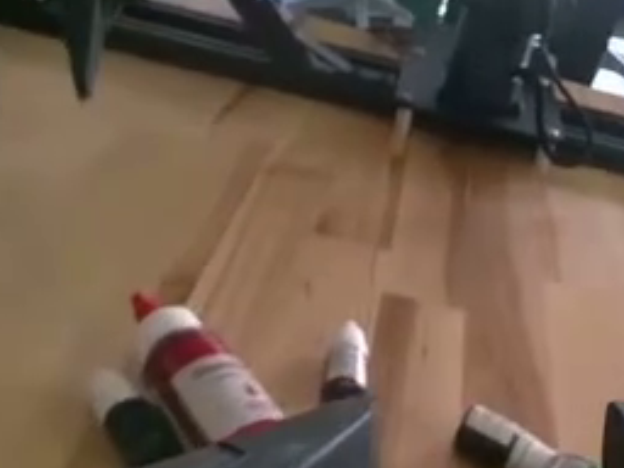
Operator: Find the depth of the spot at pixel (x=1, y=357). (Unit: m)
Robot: 0.331 meters.
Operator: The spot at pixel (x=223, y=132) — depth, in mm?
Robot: It's roughly 525 millimeters from the lens.
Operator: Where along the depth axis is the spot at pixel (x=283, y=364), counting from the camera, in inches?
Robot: It's about 13.7 inches away.
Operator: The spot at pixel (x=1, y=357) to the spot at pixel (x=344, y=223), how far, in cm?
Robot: 19.7 centimeters or so.
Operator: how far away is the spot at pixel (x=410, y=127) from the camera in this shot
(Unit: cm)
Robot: It's about 58.1 centimeters away.
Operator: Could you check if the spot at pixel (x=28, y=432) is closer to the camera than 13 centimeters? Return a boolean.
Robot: False
